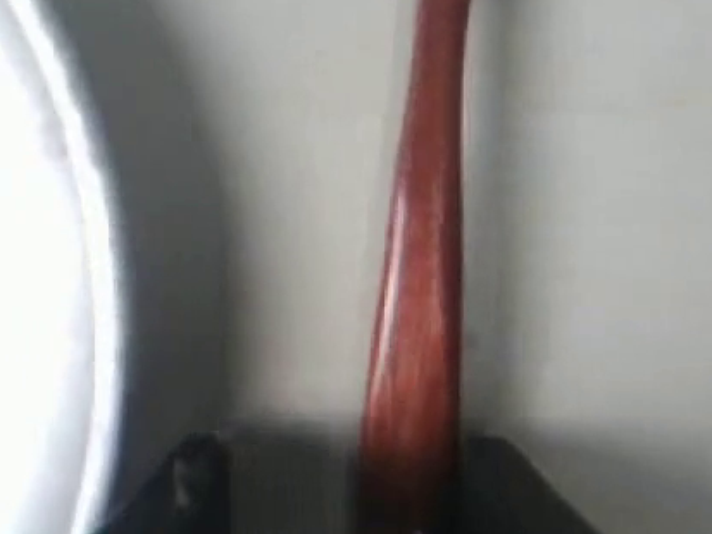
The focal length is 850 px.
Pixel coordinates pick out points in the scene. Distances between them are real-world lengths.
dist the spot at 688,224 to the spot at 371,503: 65 mm.
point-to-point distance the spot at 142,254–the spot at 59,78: 29 mm.
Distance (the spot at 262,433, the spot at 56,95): 58 mm.
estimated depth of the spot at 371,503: 121 mm.
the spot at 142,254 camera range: 130 mm.
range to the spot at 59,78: 115 mm.
